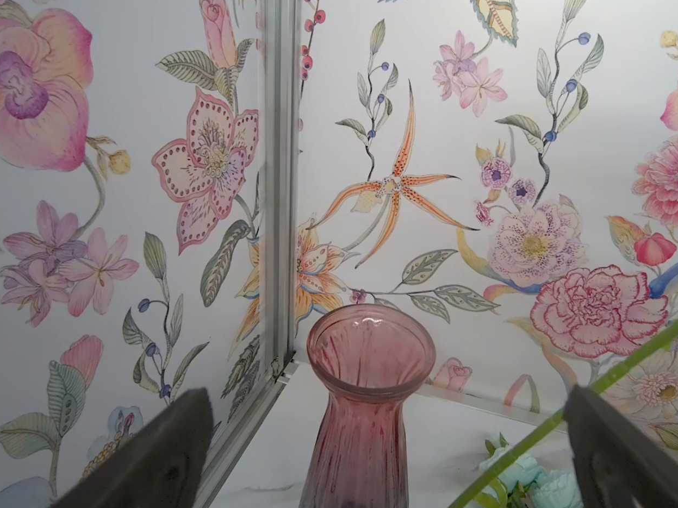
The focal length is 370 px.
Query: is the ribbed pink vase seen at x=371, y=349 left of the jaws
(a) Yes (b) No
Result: (a) Yes
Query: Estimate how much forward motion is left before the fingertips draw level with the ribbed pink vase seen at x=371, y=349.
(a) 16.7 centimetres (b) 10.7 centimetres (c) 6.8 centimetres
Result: (a) 16.7 centimetres
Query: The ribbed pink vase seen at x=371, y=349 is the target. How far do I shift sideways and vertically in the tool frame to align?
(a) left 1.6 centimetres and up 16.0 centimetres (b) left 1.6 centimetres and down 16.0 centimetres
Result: (b) left 1.6 centimetres and down 16.0 centimetres
